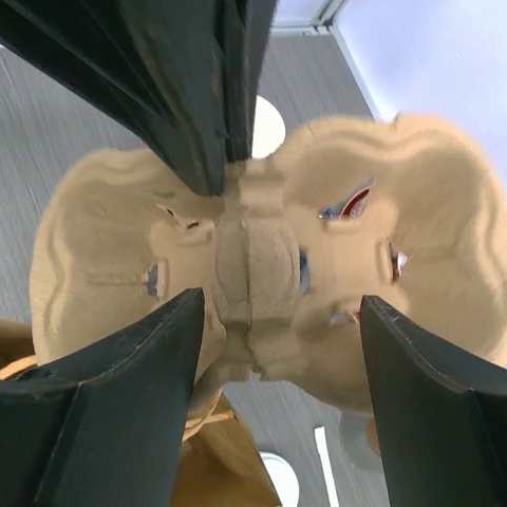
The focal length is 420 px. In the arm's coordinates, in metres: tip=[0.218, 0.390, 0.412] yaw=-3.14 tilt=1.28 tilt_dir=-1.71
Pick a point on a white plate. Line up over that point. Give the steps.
White plate: at (282, 474)
Where the gripper would land: (280, 302)
Error right in the image ~ 0.167 m
Error up in the image ~ -0.105 m
Image right, in the arm's axes = (cos(yaw), sin(yaw)) = (cos(-3.14), sin(-3.14)) = (-1.000, -0.002)
Image up, in the arm's axes = (-sin(yaw), cos(yaw)) = (0.002, -1.000)
Move = error right * image right + error up * image up = 0.167 * (-1.000, -0.002) + (-0.105) * (0.002, -1.000) = (-0.167, 0.105) m
Target = tip + move = (0.218, 0.390) + (-0.167, 0.105) = (0.051, 0.495) m
Distance to move = sqrt((-0.167)**2 + 0.105**2) = 0.197 m
Lined up already (within 0.02 m)? 0.197 >= 0.02, so no
